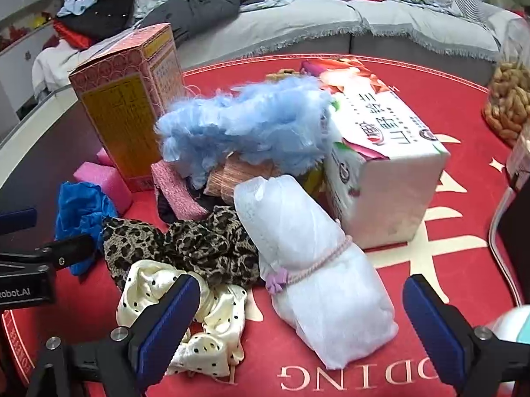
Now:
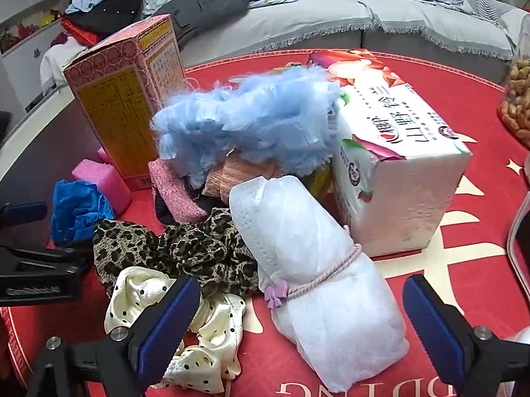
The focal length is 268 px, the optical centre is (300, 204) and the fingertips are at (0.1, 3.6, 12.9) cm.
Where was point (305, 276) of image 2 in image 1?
[303, 263]
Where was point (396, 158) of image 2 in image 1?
[381, 158]
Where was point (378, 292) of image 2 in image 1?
[369, 278]
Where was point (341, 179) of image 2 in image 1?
[332, 178]
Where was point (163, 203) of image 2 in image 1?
[166, 202]
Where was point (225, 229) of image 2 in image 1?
[227, 225]
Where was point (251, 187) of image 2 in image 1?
[252, 185]
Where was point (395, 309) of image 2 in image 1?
[383, 293]
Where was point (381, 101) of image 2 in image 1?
[368, 107]
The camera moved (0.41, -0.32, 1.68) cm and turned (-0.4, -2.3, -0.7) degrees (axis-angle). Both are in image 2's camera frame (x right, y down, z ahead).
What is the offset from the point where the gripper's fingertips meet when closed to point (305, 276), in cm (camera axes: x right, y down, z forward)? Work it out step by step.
Same point in image 1: (303, 263)
Lens distortion: small
With the camera's turn undone = (303, 263) rotated by (0.4, 2.3, 0.7) degrees = (313, 261)
Parallax in y = 261 − 276 = -15 px
Pixels from centre = 261 − 204 = 57 px
Depth = (focal length × move down − pixels from centre × move ahead) / parallax = (268 × (-0.32) − 57 × 1.68) / (-15) = (-85.76 − 95.76) / (-15) = -181.52 / (-15) = 12.1 cm
Right of the camera = (x − centre x) × depth / focal length = (305 − 300) × 12.1 / 268 = 0.2 cm
Down from the camera = (y − centre y) × depth / focal length = (276 − 204) × 12.1 / 268 = 3.3 cm
From the fingertips = (right, down, depth) − fingertips = (0.2, 3.3, 12.1) − (0.1, 3.6, 12.9) = (0.1, -0.3, -0.8) cm
If I closed now, would that point be between the fingertips? yes
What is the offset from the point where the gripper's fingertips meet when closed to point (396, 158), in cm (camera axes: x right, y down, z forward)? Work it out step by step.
Same point in image 1: (381, 158)
Lens distortion: small
With the camera's turn undone = (381, 158) rotated by (0.4, 2.3, 0.7) degrees = (394, 157)
Parallax in x = 394 − 396 = -2 px, too small to triangulate
Depth ≈ 11.2 cm
Right of the camera ≈ 4.2 cm
Down from the camera ≈ -2.1 cm
From the fingertips = (right, down, depth) − fingertips = (4.2, -2.1, 11.2) − (0.1, 3.6, 12.9) = (4.1, -5.7, -1.7) cm
If I closed now, would that point be between the fingertips? no
